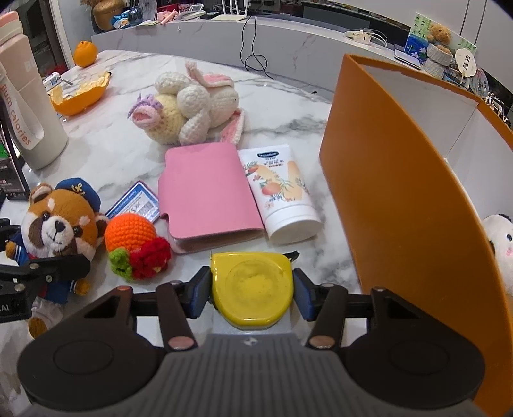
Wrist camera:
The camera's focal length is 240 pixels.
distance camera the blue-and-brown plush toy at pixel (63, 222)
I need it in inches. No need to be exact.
approximately 5 in
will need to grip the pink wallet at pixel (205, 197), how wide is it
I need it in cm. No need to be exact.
approximately 8 cm
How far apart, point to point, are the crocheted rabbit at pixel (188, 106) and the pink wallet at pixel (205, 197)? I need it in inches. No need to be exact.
approximately 4 in
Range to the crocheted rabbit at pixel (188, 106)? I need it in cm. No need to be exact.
approximately 20 cm
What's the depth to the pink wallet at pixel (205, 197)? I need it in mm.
approximately 187 mm
